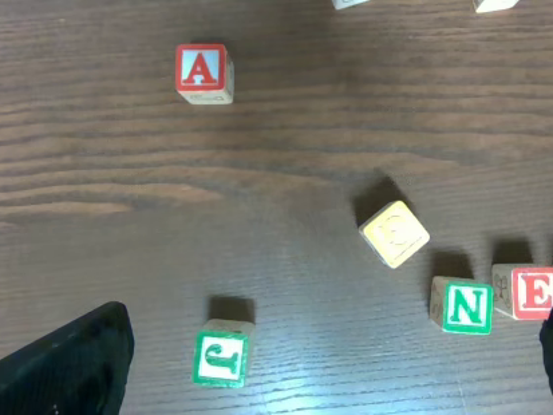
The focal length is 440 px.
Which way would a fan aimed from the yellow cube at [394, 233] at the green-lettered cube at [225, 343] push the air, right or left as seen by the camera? Left
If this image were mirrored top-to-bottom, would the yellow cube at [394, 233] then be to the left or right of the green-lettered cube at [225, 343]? Right
